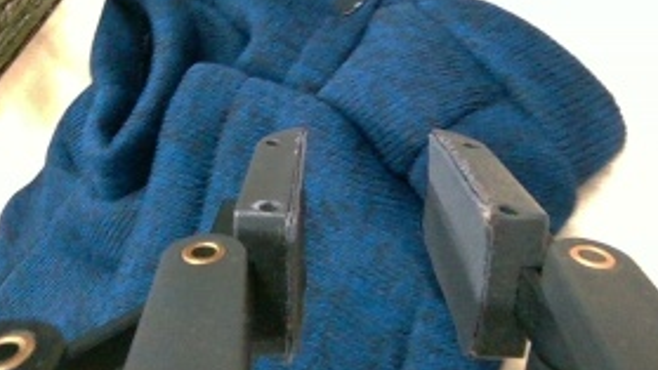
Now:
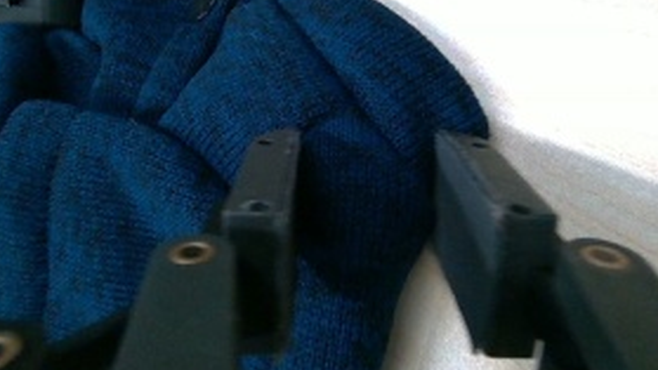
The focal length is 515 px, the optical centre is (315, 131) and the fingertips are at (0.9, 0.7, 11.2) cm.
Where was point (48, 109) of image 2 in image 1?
[220, 71]
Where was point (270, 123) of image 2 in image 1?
[436, 101]
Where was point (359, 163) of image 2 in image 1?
[521, 145]
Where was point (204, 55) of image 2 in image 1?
[352, 44]
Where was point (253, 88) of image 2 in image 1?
[417, 73]
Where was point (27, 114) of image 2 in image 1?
[202, 73]
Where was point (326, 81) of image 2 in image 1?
[483, 76]
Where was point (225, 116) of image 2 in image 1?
[390, 92]
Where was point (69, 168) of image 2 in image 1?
[239, 123]
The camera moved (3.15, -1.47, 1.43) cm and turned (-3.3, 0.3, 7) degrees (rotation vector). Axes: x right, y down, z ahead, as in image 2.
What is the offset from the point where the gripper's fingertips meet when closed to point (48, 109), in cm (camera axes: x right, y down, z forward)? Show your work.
Match in image 1: (220, 71)
Lens distortion: small
Corrected for the turn = (220, 71) rotated by (3.3, -0.3, -7) degrees = (208, 53)
Parallax in x = 208 - 48 = 160 px
Pixels from centre = 208 - 315 = -107 px
Depth = (focal length * move right - pixels from centre * move ahead) / parallax = (515 * 3.15 - (-107) * 1.43) / 160 = (1622.25 - (-153.01)) / 160 = 1775.26 / 160 = 11.1 cm
Right of the camera = (x - centre x) * depth / focal length = (48 - 315) * 11.1 / 515 = -5.8 cm
Down from the camera = (y - centre y) * depth / focal length = (109 - 131) * 11.1 / 515 = -0.5 cm
From the fingertips = (right, down, depth) - fingertips = (-5.8, -0.5, 11.1) - (0.9, 0.7, 11.2) = (-6.7, -1.2, -0.1) cm
Is that point where the fingertips would close? no
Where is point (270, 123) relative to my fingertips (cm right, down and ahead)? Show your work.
Match in image 1: (436, 101)
Lens distortion: small
Corrected for the turn = (436, 101) rotated by (3.3, -0.3, -7) degrees = (427, 57)
Parallax in x = 427 - 270 = 157 px
Pixels from centre = 427 - 315 = 112 px
Depth = (focal length * move right - pixels from centre * move ahead) / parallax = (515 * 3.15 - 112 * 1.43) / 157 = (1622.25 - 160.16) / 157 = 1462.09 / 157 = 9.3 cm
Right of the camera = (x - centre x) * depth / focal length = (270 - 315) * 9.3 / 515 = -0.8 cm
Down from the camera = (y - centre y) * depth / focal length = (123 - 131) * 9.3 / 515 = -0.1 cm
From the fingertips = (right, down, depth) - fingertips = (-0.8, -0.1, 9.3) - (0.9, 0.7, 11.2) = (-1.7, -0.8, -1.9) cm
Is that point where the fingertips would close? maybe
